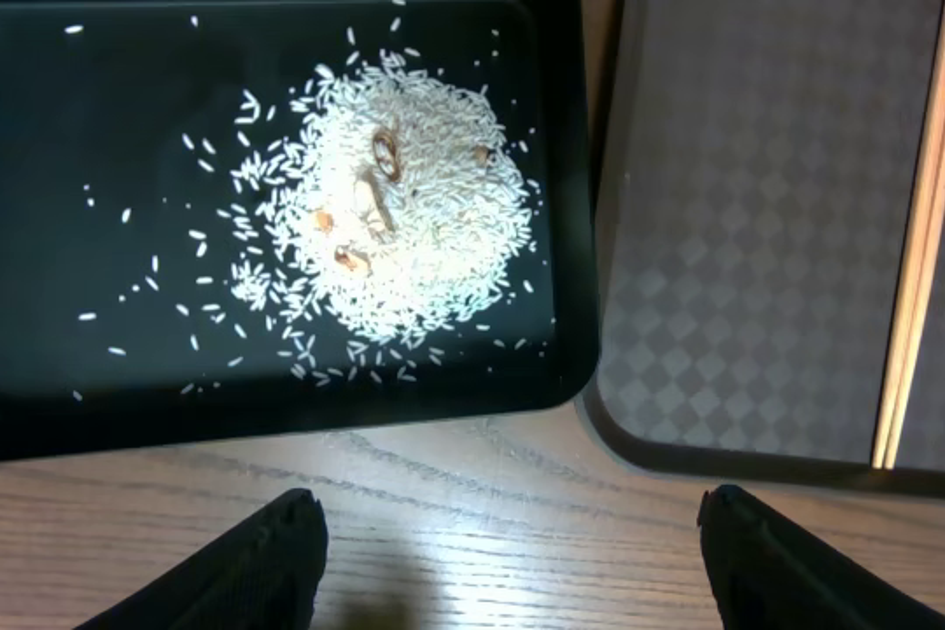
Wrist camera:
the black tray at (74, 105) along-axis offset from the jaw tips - 18.0 centimeters
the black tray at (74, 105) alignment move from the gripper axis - 18.2 centimeters to the left, then 4.8 centimeters up
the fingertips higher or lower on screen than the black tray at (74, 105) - lower
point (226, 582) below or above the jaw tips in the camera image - below
